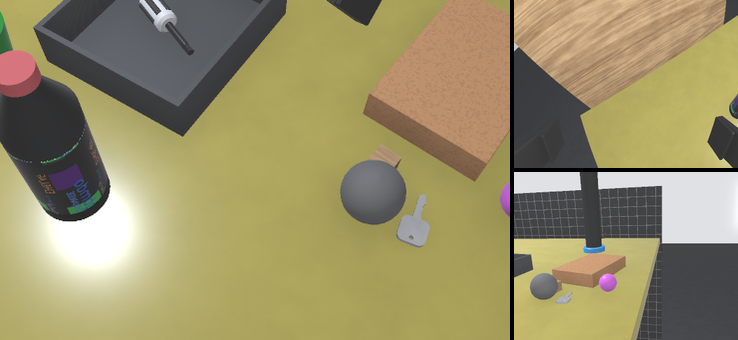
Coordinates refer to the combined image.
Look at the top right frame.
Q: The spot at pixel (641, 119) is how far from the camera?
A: 43 cm
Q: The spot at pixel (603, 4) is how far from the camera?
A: 38 cm
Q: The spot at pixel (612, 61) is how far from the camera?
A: 56 cm
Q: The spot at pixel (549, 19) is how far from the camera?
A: 33 cm
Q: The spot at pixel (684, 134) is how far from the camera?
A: 36 cm
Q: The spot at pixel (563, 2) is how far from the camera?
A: 32 cm
